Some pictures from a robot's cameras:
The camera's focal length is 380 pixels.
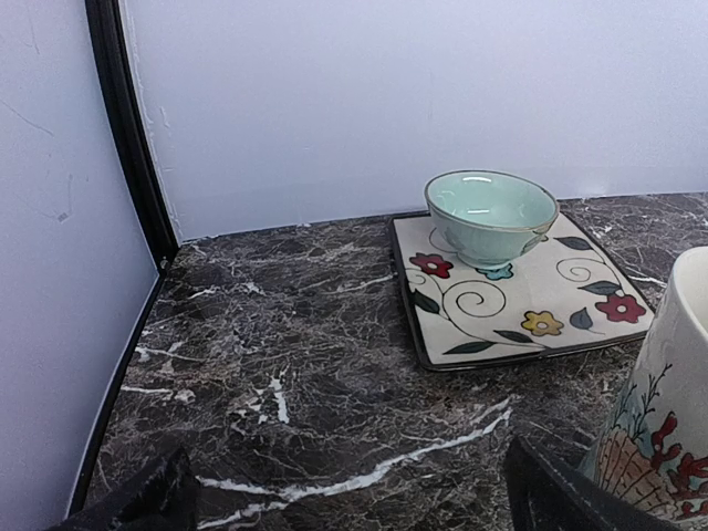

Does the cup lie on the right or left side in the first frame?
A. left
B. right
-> B
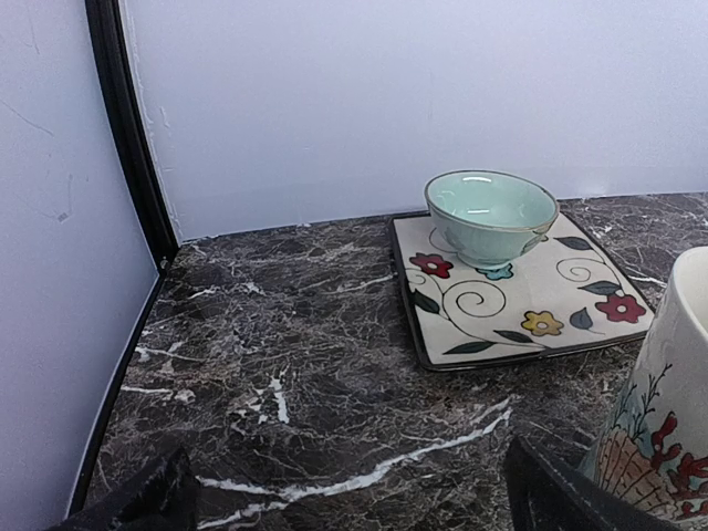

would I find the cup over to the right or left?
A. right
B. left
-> A
